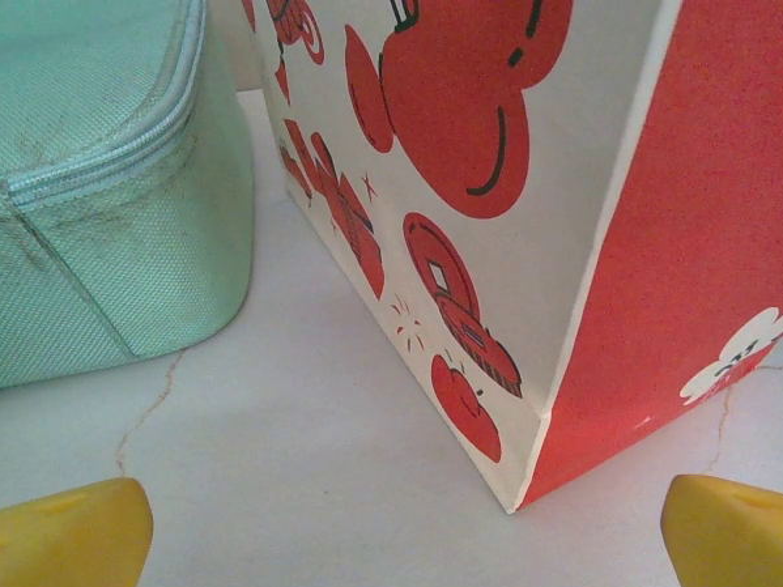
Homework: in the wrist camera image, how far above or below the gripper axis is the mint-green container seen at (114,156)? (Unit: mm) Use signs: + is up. +48
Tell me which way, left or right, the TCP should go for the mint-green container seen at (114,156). left
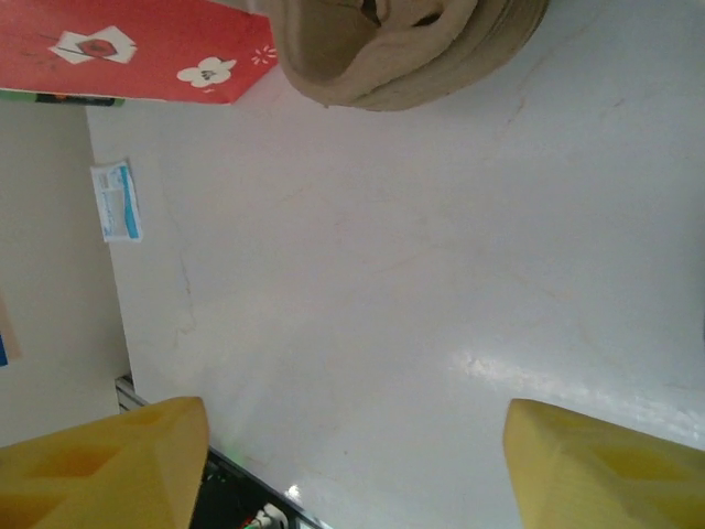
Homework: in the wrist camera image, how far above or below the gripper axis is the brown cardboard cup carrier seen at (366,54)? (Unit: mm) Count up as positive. +70
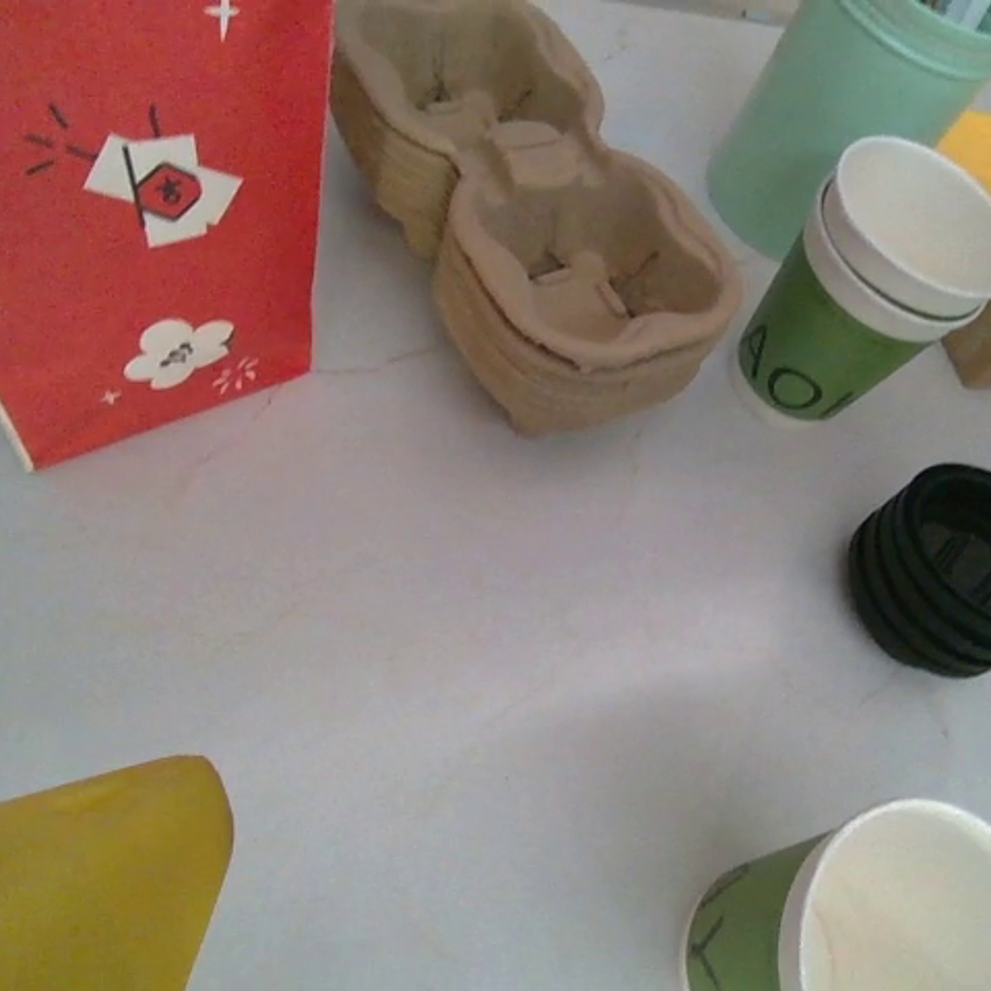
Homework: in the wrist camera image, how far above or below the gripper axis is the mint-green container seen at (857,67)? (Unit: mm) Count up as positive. +89
